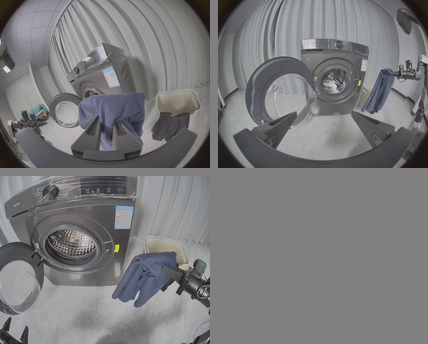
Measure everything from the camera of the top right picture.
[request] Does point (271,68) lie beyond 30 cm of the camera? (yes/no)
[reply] No
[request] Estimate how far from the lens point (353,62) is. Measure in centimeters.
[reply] 42.9 cm
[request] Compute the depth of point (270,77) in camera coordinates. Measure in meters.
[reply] 0.177 m
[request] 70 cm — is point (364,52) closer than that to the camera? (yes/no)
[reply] Yes
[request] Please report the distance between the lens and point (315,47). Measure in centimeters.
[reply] 37.2 cm
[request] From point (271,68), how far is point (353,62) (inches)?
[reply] 21.4 in
